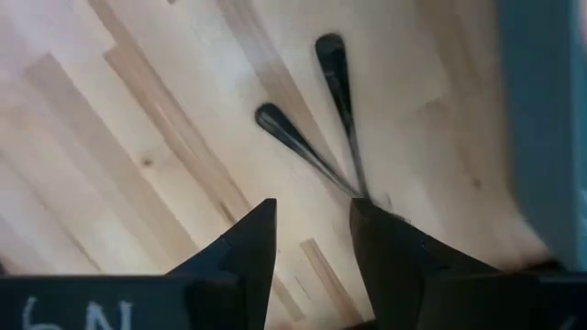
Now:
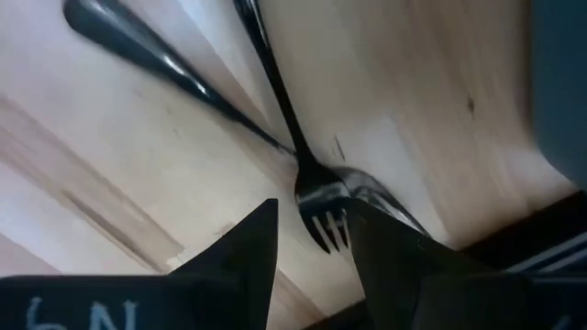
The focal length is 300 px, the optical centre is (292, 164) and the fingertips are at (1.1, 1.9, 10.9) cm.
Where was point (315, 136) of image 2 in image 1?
[374, 191]
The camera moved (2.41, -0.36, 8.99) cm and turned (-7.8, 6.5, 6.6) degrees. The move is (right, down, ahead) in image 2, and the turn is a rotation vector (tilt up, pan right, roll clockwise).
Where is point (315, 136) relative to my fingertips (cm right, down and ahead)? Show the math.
In image 1: (374, 191)
Lens distortion: small
Without the rotation = (374, 191) rotated by (7.8, -6.5, -6.6) degrees = (338, 143)
Parallax in x = 338 - 315 = 23 px
Pixels from centre = 338 - 292 = 46 px
Depth = (focal length * move right - pixels from centre * move ahead) / parallax = (300 * 2.41 - 46 * 8.99) / 23 = (723 - 413.54) / 23 = 309.46 / 23 = 13.5 cm
Right of the camera = (x - centre x) * depth / focal length = (315 - 292) * 13.5 / 300 = 1.0 cm
Down from the camera = (y - centre y) * depth / focal length = (136 - 164) * 13.5 / 300 = -1.3 cm
From the fingertips = (right, down, depth) - fingertips = (1.0, -1.3, 13.5) - (1.1, 1.9, 10.9) = (-0.1, -3.2, 2.6) cm
Would the fingertips close on that exact spot? no
